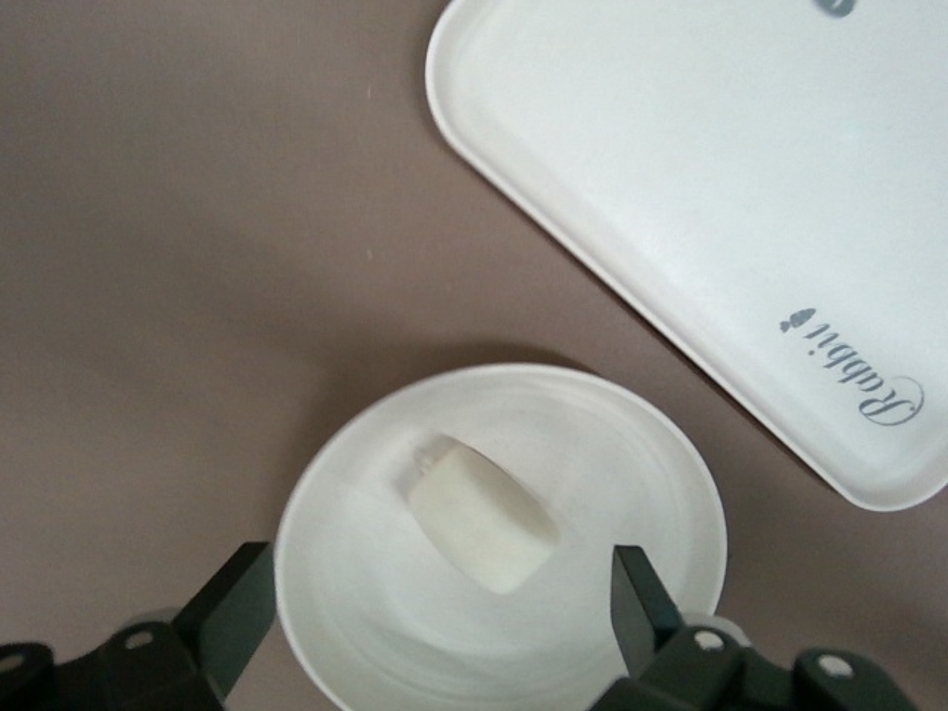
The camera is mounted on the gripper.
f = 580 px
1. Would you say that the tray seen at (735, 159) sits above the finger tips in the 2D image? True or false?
true
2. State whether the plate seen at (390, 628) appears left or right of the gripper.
left
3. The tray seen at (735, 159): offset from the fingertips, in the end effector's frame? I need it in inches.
4.5 inches to the right, then 5.4 inches up, then 3.1 inches forward
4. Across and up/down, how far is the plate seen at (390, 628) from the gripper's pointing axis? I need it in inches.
1.3 inches to the left, then 3.0 inches down
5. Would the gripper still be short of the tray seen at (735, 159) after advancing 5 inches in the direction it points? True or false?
false
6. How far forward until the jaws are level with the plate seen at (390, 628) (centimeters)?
10.5 centimeters
